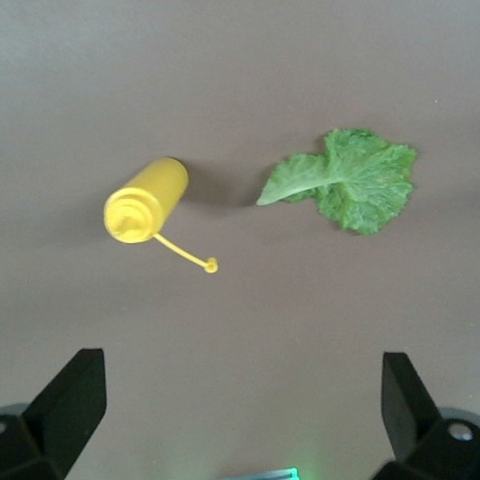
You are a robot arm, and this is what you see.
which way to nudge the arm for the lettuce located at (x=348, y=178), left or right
right

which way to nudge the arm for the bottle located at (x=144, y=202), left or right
left

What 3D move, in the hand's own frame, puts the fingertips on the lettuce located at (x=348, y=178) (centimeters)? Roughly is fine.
9 cm to the right, then 3 cm up, then 35 cm forward

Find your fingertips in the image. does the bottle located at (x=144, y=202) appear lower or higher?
higher

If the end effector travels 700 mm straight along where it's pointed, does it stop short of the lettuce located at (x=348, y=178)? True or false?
false

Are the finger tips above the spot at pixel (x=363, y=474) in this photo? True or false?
true

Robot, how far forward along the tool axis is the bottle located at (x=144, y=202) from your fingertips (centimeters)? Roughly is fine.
22 cm

